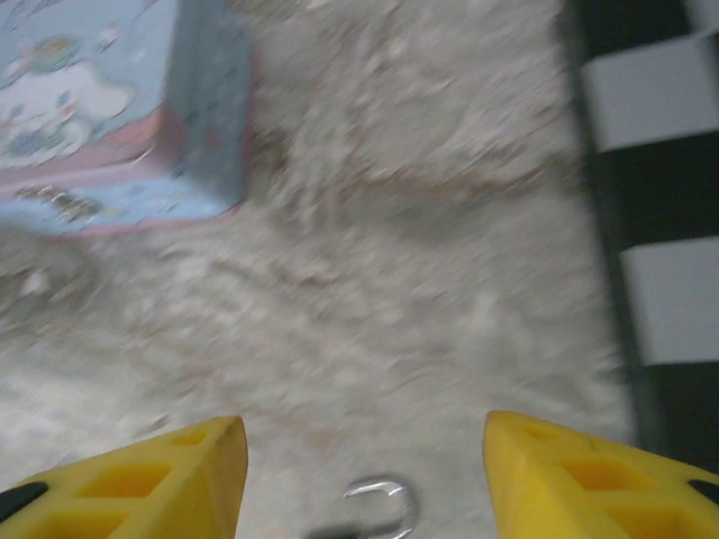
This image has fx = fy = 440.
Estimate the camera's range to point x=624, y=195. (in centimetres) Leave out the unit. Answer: 16.0
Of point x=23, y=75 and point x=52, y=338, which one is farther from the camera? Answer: point x=52, y=338
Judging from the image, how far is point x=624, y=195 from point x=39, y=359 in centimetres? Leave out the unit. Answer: 34.2
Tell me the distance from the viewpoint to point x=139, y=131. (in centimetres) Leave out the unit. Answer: 19.2
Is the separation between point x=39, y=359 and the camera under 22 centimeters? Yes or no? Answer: No.
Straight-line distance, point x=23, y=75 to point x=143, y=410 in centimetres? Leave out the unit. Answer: 19.1
